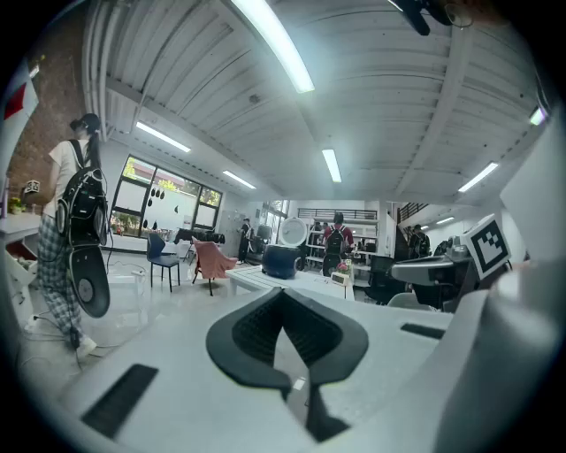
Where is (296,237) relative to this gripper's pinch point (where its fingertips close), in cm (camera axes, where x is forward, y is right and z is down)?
(102.8, 11.8, 7.0)

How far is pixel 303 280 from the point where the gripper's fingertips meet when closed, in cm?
88.5

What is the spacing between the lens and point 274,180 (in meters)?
4.066

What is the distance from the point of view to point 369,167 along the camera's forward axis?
2.549 m

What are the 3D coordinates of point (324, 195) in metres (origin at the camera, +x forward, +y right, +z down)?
(4.236, 1.382, -0.929)

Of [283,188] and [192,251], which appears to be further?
[283,188]

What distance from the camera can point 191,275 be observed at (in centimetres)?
237.8

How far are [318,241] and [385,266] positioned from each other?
7.232ft

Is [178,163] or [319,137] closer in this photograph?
[319,137]

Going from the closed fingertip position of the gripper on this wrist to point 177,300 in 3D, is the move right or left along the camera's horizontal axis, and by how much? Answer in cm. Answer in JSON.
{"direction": "left", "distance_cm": 146.3}

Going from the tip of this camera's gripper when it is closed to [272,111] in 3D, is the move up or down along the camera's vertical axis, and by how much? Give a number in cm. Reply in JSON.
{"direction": "up", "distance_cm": 167.9}

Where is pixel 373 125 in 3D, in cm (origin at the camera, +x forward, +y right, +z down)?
(148.7, 136.0, -146.0)

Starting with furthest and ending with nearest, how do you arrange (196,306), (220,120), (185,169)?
(185,169)
(220,120)
(196,306)

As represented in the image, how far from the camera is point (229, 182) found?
4553 mm

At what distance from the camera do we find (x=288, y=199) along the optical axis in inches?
189.98

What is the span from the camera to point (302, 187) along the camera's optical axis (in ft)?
14.085

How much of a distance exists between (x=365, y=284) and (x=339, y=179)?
2773 millimetres

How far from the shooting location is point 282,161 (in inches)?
116.84

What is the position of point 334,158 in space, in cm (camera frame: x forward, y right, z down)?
(202.1, 87.8, -107.7)

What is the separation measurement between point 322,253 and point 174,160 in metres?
5.225

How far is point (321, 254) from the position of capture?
4.198 meters

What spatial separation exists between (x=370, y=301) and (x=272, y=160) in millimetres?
3689

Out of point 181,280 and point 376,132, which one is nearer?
point 376,132

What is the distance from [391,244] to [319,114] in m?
5.123

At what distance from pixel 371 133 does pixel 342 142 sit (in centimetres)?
51.5

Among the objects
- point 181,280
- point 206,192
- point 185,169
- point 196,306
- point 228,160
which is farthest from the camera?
point 206,192

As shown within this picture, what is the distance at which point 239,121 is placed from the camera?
6.021 feet
